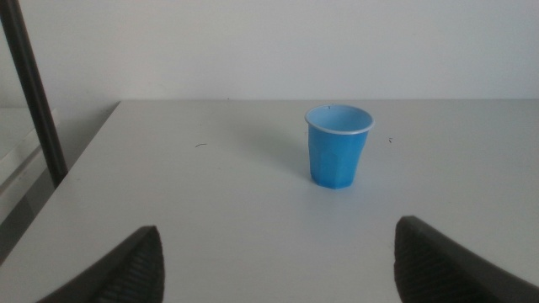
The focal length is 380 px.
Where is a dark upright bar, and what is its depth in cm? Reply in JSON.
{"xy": [34, 93], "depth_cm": 39.5}
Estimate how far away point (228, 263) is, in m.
0.319
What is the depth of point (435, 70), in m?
0.620
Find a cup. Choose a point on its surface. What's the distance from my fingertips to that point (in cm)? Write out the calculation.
Where the fingertips would meet: at (285, 245), depth ≈ 11.9 cm
Cup: at (338, 145), depth ≈ 37.9 cm
Forward = object depth - fingertip depth = 37.9 - 11.9 = 26.0 cm
Right of the fingertips ≈ 6.0 cm
Down from the fingertips ≈ -3.7 cm
Total distance = √(forward² + right² + down²) = √(26.0² + 6.0² + (-3.7)²) = 26.9 cm
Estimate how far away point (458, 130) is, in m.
0.556
